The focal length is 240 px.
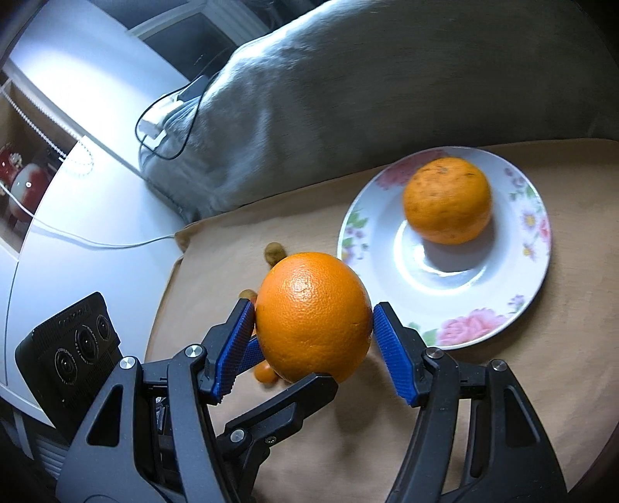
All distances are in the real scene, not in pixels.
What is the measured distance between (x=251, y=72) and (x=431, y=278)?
24.2 cm

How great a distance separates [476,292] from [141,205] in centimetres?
59.7

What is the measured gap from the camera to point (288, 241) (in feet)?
1.00

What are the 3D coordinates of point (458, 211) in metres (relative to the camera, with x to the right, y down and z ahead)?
(0.100, -0.023, 0.137)

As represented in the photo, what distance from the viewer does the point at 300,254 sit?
0.418 feet

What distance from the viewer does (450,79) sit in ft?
0.43

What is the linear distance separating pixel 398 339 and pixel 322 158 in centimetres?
20.8

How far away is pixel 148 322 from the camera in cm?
43.1

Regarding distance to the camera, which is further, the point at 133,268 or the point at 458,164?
the point at 133,268

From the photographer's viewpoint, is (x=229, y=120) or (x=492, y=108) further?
(x=229, y=120)

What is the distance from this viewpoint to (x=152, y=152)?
1.294 feet

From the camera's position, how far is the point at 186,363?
6.5cm

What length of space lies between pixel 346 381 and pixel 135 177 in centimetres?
56.4

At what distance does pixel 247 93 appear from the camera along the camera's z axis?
19.8 centimetres

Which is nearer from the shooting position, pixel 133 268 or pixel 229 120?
pixel 229 120

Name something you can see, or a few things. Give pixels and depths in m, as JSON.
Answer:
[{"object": "plate", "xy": [464, 310], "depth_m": 0.135}]

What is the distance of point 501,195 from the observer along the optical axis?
0.480 feet

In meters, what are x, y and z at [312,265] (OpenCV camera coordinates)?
(0.001, 0.009, 0.116)
